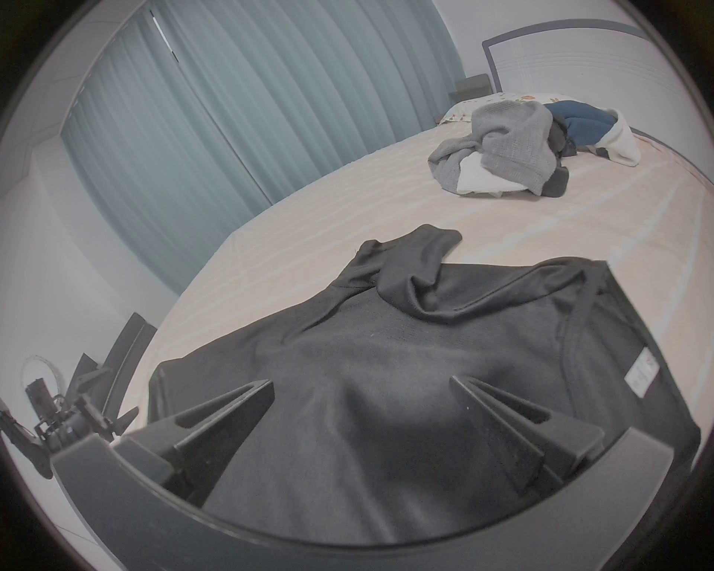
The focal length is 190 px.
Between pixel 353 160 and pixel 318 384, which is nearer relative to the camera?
pixel 318 384

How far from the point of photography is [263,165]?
1117mm

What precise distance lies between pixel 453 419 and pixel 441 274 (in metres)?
0.115

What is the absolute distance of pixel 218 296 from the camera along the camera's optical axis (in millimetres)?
411

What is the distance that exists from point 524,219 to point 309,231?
37.9 centimetres

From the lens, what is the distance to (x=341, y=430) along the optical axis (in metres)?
0.112

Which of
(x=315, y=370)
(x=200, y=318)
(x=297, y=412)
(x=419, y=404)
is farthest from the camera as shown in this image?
(x=200, y=318)

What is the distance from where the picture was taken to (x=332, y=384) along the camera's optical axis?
14.0 cm

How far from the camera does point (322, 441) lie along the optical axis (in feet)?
0.365

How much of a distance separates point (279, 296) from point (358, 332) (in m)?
0.156

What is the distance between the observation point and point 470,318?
129 mm

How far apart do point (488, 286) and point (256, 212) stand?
1.576m

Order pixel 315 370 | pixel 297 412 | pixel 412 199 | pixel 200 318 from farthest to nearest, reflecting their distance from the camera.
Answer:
pixel 200 318, pixel 412 199, pixel 315 370, pixel 297 412

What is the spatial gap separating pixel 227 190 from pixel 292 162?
0.536 metres

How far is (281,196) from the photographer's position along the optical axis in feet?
4.202

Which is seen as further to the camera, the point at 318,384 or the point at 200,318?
the point at 200,318

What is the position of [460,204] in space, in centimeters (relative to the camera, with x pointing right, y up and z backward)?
(14.5, 11.2, -23.6)

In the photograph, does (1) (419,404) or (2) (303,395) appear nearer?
(1) (419,404)

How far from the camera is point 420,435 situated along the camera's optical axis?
3.65 inches

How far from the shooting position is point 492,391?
0.066m

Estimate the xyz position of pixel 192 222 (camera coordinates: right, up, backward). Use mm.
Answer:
(-1378, 528, -1272)

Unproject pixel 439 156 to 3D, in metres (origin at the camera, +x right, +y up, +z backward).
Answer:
(0.155, 0.240, -0.301)

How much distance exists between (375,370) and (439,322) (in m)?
0.060
